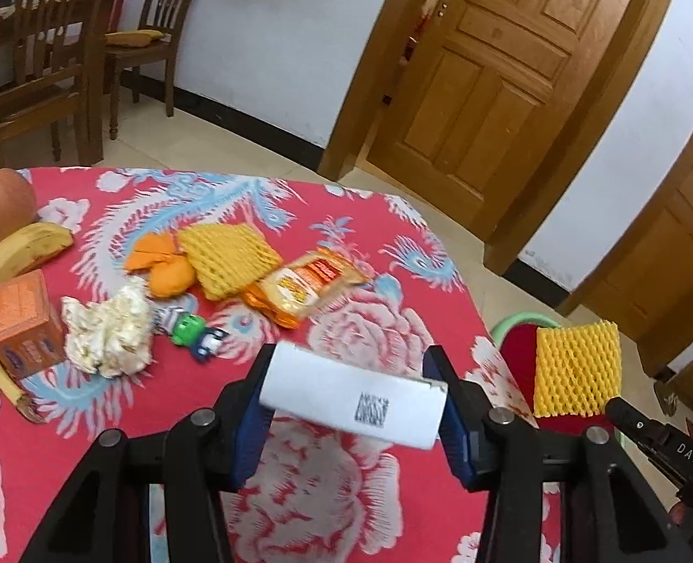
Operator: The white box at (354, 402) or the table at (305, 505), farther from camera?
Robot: table
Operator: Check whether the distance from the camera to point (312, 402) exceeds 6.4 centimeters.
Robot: yes
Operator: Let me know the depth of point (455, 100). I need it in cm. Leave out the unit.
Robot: 135.5
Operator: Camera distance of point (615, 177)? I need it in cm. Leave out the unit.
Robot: 97.3
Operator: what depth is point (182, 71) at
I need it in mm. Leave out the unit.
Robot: 1401
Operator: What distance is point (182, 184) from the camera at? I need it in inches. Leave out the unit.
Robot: 12.3
